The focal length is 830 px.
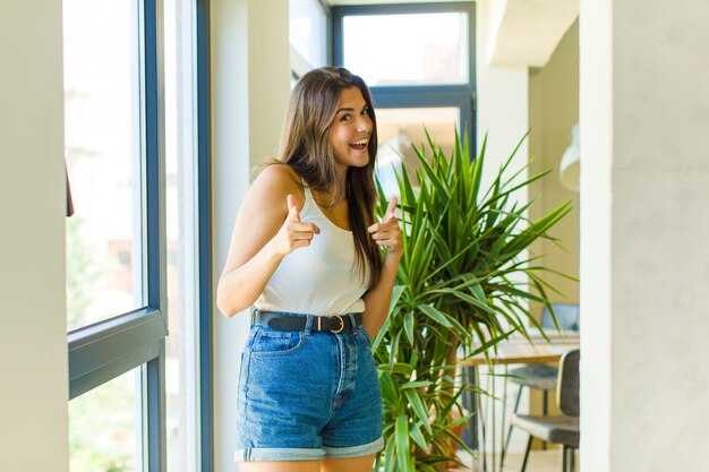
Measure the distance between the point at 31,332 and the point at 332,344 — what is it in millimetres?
625

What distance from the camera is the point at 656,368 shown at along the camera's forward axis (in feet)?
5.46

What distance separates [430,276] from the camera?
9.24ft

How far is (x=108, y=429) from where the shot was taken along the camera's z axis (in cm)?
218

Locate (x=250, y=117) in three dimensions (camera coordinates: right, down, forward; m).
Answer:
(-0.38, -0.44, 3.03)

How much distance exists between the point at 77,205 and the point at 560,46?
15.5ft

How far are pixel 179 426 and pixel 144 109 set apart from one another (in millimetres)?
1093

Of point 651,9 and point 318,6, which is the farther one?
point 318,6

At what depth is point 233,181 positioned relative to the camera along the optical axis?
9.87 feet

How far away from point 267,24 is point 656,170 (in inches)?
81.8

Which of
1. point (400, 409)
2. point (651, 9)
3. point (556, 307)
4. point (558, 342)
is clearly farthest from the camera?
point (556, 307)

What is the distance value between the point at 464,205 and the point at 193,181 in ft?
3.19

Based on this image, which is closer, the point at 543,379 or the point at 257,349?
the point at 257,349

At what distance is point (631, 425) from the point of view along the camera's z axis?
1664mm

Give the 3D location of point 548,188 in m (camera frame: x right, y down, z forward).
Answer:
(1.42, -0.35, 6.04)

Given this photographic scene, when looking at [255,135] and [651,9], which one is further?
[255,135]

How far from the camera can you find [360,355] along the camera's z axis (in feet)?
5.97

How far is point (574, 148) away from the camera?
4.41m

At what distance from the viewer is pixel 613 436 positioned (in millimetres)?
1664

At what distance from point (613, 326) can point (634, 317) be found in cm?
5

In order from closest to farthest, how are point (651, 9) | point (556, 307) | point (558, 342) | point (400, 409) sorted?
point (651, 9), point (400, 409), point (558, 342), point (556, 307)

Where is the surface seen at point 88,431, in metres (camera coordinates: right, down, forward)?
(-0.66, 0.49, 2.06)

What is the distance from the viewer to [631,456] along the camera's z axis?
1665mm
